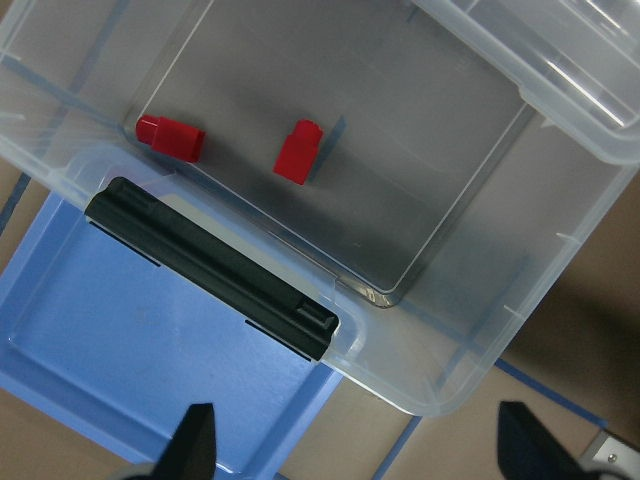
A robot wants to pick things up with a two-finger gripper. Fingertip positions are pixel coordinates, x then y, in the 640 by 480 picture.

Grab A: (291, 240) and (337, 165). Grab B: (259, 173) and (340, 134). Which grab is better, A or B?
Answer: B

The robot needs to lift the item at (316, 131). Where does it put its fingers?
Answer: [[274, 140], [324, 162]]

